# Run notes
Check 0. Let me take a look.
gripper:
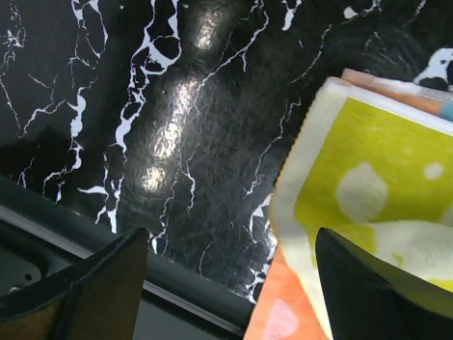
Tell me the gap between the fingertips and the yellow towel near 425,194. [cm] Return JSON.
{"answer_cm": 13.2}
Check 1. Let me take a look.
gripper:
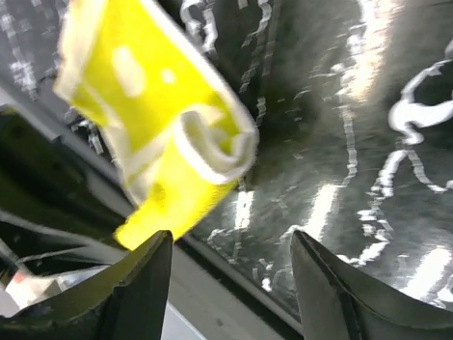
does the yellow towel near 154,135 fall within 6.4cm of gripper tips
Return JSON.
{"answer": false}
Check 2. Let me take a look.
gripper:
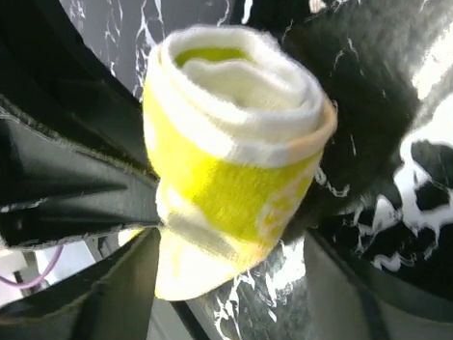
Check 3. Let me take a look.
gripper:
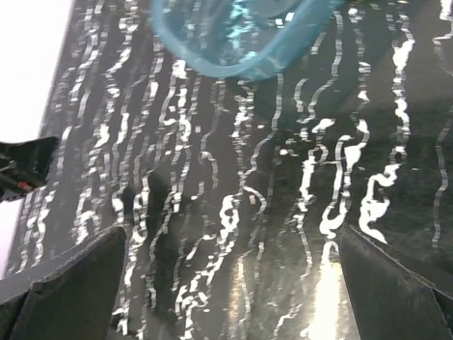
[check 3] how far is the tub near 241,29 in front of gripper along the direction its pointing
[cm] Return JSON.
{"answer_cm": 41.4}
